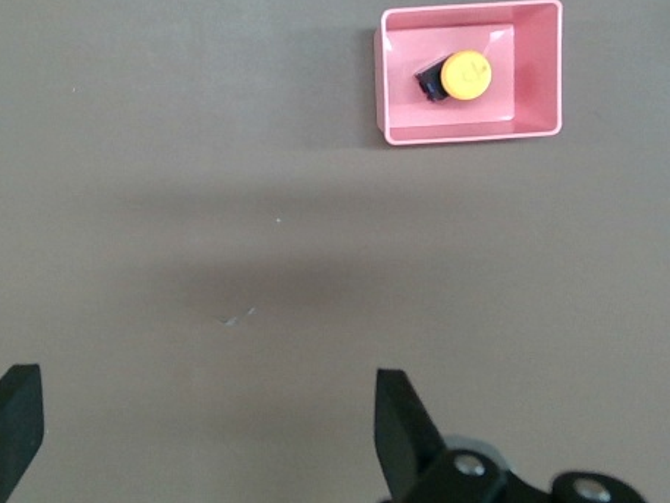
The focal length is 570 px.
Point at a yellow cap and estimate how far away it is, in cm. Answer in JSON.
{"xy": [468, 71], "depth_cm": 44.4}
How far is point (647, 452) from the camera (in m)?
0.571
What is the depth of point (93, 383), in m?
0.573
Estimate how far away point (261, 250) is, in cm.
55.1
